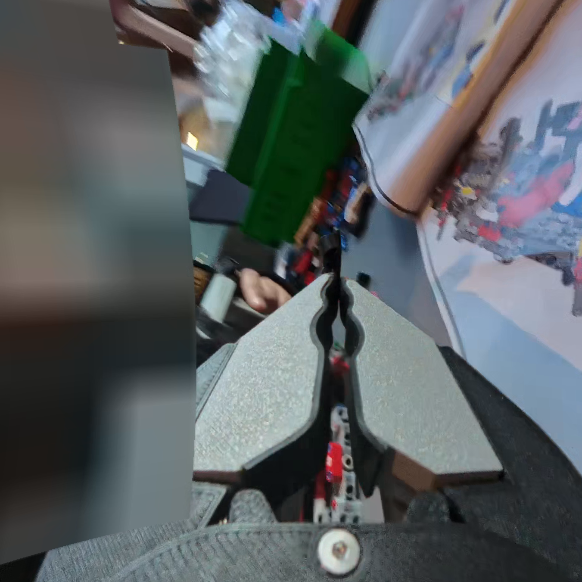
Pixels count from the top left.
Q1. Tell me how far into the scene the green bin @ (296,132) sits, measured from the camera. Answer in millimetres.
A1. 478 millimetres

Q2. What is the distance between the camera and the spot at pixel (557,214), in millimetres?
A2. 121 millimetres

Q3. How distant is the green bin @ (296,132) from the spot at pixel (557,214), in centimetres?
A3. 40.9 centimetres

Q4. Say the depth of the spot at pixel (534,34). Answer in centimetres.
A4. 16.3 centimetres

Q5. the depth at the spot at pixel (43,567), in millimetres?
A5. 54 millimetres

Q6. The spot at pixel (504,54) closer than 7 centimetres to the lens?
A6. no

